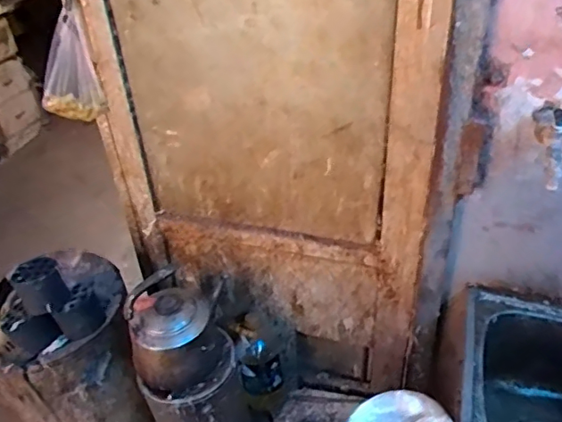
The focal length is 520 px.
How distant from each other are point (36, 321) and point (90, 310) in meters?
0.117

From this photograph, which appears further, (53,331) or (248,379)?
(248,379)

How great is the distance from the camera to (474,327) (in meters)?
0.932

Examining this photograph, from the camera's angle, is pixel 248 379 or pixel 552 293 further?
pixel 248 379

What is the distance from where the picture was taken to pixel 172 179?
1.312m

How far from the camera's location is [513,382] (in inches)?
41.55

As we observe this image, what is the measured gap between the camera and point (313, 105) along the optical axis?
3.488 feet

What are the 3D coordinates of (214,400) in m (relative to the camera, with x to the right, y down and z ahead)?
(-0.158, 0.451, 1.236)

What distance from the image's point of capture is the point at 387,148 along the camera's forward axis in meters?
1.043

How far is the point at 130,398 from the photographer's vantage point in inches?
55.00

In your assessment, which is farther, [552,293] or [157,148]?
[157,148]

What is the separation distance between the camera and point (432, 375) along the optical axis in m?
1.190

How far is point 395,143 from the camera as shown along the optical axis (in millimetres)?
1028

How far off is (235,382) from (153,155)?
0.587 m

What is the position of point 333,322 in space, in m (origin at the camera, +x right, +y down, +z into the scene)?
(0.140, 0.299, 1.386)

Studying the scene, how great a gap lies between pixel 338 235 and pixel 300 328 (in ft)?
1.223

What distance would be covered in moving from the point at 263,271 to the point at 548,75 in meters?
0.820

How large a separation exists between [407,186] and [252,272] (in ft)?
1.675

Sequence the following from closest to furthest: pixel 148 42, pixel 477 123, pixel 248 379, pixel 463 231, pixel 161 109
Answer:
pixel 477 123
pixel 463 231
pixel 148 42
pixel 161 109
pixel 248 379

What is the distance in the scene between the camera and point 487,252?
978 mm

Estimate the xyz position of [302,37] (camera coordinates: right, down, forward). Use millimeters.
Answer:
(42, -329, 997)

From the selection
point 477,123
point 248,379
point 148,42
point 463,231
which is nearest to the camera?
point 477,123

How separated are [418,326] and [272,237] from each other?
0.406 m
